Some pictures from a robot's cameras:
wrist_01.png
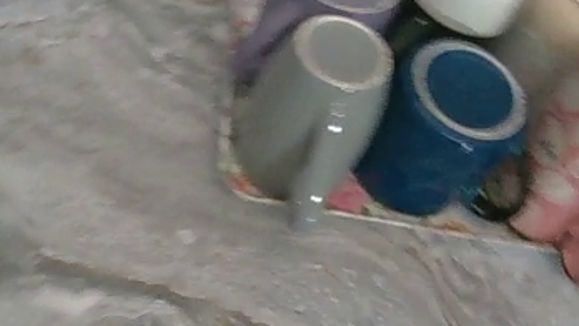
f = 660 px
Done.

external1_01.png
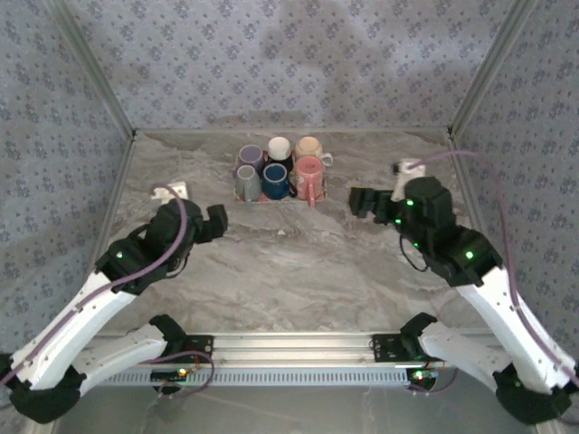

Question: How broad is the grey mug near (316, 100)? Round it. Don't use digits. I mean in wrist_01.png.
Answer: eight centimetres

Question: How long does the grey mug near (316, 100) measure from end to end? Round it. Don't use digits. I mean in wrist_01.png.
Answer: twelve centimetres

